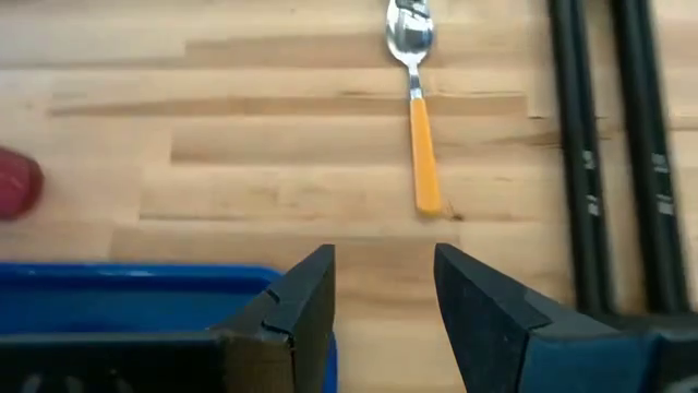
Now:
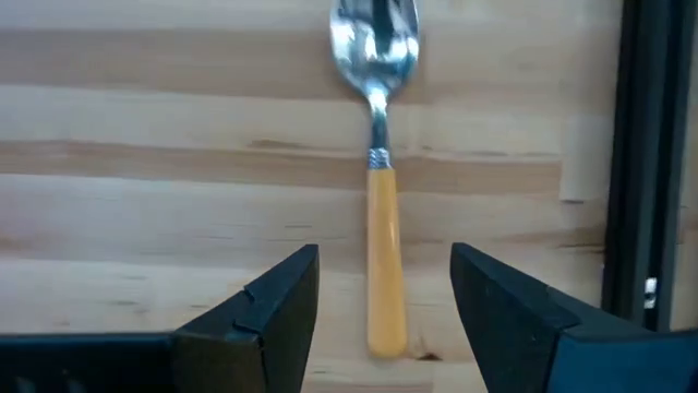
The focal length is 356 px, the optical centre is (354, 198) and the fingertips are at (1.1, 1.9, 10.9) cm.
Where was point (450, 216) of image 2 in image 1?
[462, 129]
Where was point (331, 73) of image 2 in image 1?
[385, 52]
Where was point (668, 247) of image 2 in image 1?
[594, 143]
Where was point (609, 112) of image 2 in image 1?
[550, 67]
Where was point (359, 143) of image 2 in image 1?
[403, 90]
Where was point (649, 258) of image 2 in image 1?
[584, 149]
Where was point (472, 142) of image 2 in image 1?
[470, 86]
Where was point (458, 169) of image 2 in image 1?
[463, 102]
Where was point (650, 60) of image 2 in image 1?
[568, 34]
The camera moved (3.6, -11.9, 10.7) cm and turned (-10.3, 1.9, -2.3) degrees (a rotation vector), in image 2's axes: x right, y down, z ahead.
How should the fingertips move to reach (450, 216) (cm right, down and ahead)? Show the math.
In image 1: (462, 129)
Lens distortion: small
With the camera's turn undone = (462, 129) rotated by (10.3, -1.9, 2.3) degrees = (459, 65)
Disparity in y = 65 - 216 = -151 px
Pixels from centre = 65 - 198 = -133 px
Depth = (focal length * move down - pixels from centre * move ahead) / disparity = (356 * (-11.9) - (-133) * 10.7) / (-151) = (-4236.4 - (-1423.1)) / (-151) = -2813.3 / (-151) = 18.6 cm
Right of the camera = (x - centre x) * depth / focal length = (450 - 354) * 18.6 / 356 = 5.0 cm
Down from the camera = (y - centre y) * depth / focal length = (216 - 198) * 18.6 / 356 = 0.9 cm
From the fingertips = (right, down, depth) - fingertips = (5.0, 0.9, 18.6) - (1.1, 1.9, 10.9) = (3.9, -1.0, 7.7) cm
Between the fingers? no
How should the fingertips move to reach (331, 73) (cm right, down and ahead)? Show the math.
In image 1: (385, 52)
Lens distortion: small
With the camera's turn undone = (385, 52) rotated by (10.3, -1.9, 2.3) degrees = (383, -28)
Disparity in y = -28 - 73 = -101 px
Pixels from centre = -28 - 198 = -226 px
Depth = (focal length * move down - pixels from centre * move ahead) / disparity = (356 * (-11.9) - (-226) * 10.7) / (-101) = (-4236.4 - (-2418.2)) / (-101) = -1818.2 / (-101) = 18.0 cm
Right of the camera = (x - centre x) * depth / focal length = (331 - 354) * 18.0 / 356 = -1.2 cm
Down from the camera = (y - centre y) * depth / focal length = (73 - 198) * 18.0 / 356 = -6.3 cm
From the fingertips = (right, down, depth) - fingertips = (-1.2, -6.3, 18.0) - (1.1, 1.9, 10.9) = (-2.3, -8.2, 7.1) cm
Between the fingers? no
